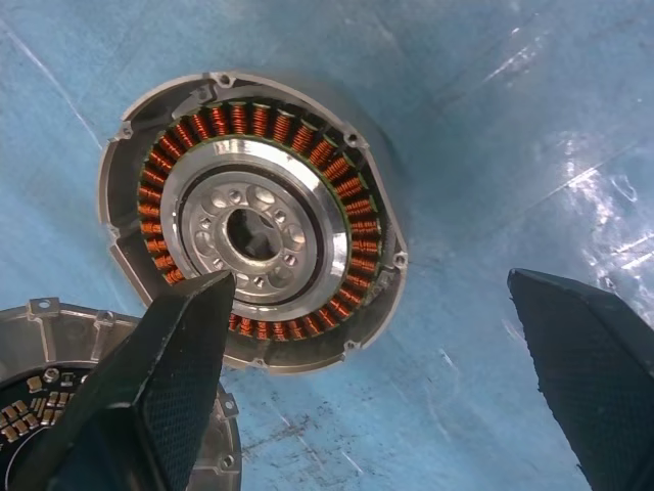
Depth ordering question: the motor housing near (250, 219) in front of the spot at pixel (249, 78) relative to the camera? No.
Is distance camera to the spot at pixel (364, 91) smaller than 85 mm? No.
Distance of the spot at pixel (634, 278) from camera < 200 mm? Yes.
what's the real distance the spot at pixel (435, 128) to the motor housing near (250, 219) Around 61 mm.
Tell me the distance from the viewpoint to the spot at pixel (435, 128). Around 119 mm.
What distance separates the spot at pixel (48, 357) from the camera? Around 109 mm.
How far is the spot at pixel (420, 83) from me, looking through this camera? Around 114 mm.
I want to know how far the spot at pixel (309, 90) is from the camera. Around 101 mm.
